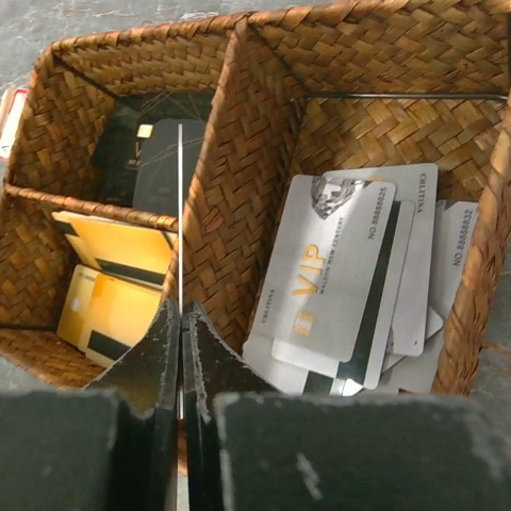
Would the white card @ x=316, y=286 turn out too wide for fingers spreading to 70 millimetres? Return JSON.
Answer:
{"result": false}
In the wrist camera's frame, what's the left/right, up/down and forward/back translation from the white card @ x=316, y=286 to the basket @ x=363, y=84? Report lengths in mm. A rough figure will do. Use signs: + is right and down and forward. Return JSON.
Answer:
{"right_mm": 25, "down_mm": -101, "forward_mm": 6}
